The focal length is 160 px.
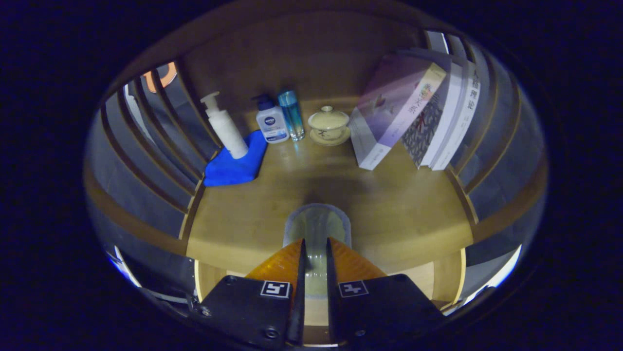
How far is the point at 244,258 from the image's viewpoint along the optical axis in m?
0.185

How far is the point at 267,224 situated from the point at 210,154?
25.9cm

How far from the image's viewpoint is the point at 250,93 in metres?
0.267

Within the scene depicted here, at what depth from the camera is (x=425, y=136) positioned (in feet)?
0.694

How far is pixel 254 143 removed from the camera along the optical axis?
33.3 centimetres

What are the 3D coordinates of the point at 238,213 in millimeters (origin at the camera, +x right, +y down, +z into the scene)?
(-133, 71, 241)

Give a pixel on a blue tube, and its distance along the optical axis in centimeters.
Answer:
[290, 115], 29.2 centimeters

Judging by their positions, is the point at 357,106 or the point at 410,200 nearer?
the point at 410,200

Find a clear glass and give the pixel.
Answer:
(317, 226)

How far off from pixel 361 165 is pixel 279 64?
27.4 cm

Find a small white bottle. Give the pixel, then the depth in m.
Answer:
(271, 122), 0.299 m

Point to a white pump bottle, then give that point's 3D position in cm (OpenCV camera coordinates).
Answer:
[225,127], at (-18.0, -11.4, 25.8)

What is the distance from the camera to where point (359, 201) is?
230mm

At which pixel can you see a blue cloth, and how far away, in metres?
[234,165], 0.292 metres

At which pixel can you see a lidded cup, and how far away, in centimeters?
[329, 126], 27.7 centimeters

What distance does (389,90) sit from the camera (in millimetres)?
190

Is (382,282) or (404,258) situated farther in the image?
(404,258)

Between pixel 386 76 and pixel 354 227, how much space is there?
289 mm

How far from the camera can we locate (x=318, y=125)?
11.14 inches

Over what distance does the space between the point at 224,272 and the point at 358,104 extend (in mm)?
444

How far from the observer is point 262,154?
0.325 m

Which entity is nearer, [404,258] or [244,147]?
[404,258]

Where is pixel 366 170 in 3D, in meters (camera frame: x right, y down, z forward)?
(0.090, -0.015, 0.270)
